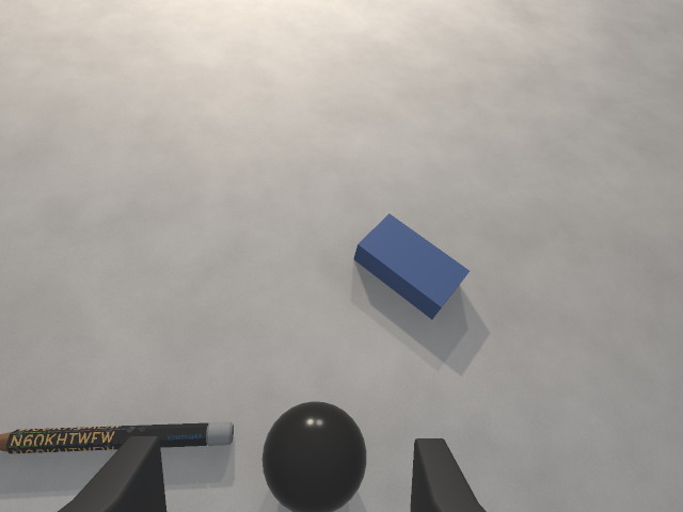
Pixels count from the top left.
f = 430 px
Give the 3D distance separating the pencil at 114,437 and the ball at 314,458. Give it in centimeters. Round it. 9 centimeters
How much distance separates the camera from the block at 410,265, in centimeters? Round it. 24 centimeters
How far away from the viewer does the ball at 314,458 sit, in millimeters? 157 millimeters
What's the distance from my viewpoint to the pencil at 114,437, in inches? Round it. 7 inches
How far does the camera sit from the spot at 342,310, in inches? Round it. 9 inches
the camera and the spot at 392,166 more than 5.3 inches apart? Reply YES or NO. YES
